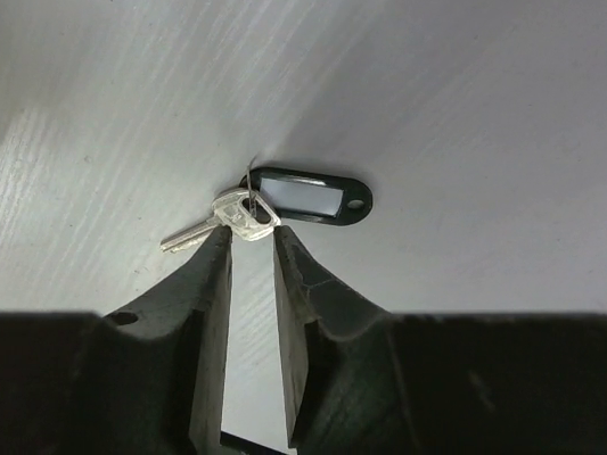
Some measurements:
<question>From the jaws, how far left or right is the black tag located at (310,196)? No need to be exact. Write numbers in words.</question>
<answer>two centimetres to the right</answer>
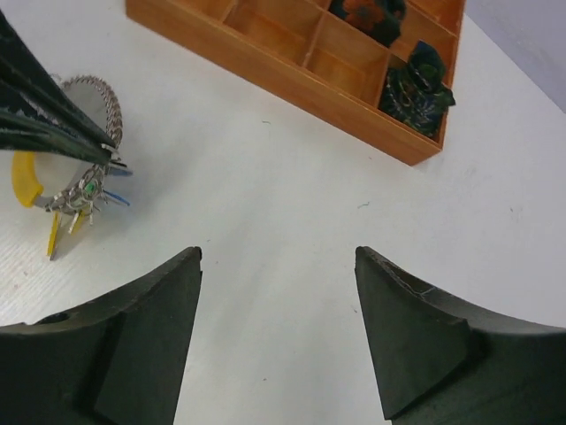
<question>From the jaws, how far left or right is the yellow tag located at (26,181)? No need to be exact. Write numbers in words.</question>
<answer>eighteen centimetres to the left</answer>
